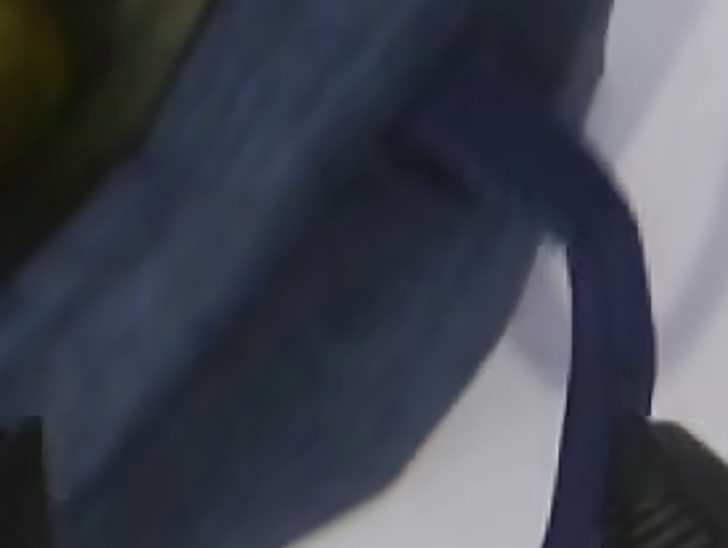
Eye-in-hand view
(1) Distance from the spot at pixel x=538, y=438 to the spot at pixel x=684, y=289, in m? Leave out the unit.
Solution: 0.058
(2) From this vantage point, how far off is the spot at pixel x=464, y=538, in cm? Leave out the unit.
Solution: 34.4
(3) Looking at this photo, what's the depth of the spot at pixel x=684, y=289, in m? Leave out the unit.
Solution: 0.359
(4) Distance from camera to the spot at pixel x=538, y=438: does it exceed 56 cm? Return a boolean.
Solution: False
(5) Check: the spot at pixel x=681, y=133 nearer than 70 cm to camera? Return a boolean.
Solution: True
